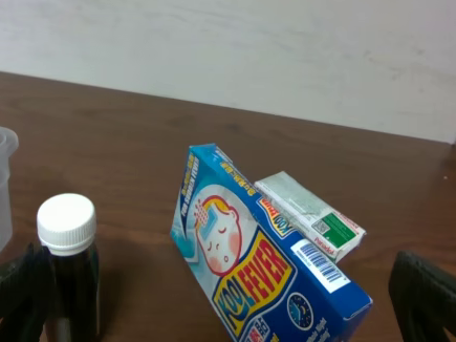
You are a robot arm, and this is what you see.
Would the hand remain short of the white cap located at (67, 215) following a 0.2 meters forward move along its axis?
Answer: No
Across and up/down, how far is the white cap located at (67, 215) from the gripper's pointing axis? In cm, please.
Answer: Left 8.2 centimeters, then down 3.4 centimeters
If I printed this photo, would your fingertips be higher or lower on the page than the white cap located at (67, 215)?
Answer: Lower
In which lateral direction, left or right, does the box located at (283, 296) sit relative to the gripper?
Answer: Right
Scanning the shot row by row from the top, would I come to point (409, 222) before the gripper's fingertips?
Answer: Yes
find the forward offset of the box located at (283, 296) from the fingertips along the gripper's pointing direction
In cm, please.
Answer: 8.0 centimeters
